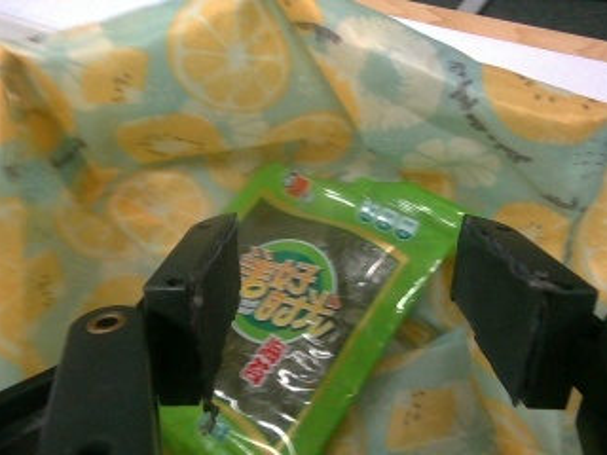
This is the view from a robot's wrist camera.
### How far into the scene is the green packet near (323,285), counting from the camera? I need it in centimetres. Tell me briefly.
From the lens, the green packet near (323,285) is about 17.7 cm away.

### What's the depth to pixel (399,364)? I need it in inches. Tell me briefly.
Relative to the camera, pixel (399,364) sits at a depth of 6.4 in.

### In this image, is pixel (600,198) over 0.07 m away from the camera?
Yes

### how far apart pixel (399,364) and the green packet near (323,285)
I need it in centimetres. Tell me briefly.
The distance from pixel (399,364) to the green packet near (323,285) is 4.4 cm.

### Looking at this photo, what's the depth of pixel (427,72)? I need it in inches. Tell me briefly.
The range from the camera to pixel (427,72) is 5.6 in.

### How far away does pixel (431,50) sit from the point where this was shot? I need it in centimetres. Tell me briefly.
Looking through the camera, pixel (431,50) is about 14.4 cm away.

